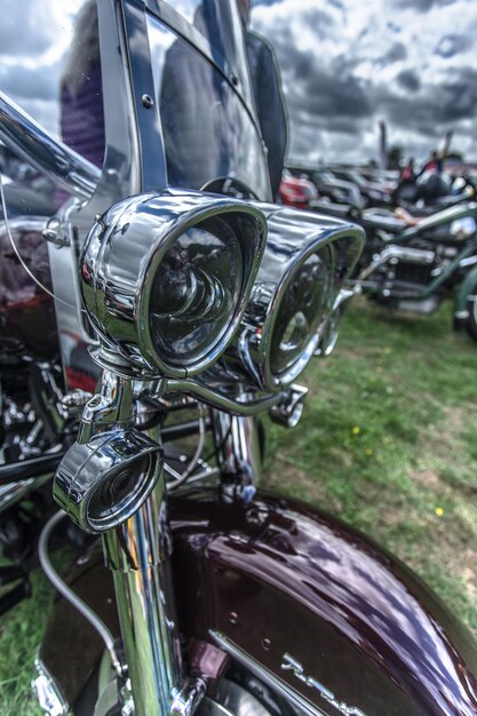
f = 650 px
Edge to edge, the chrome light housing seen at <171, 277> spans 14.9 cm.
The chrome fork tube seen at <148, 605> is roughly 6.3 cm across.
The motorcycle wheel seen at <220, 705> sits 80.1 cm from the camera.
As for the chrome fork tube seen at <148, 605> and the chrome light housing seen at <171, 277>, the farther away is the chrome fork tube.
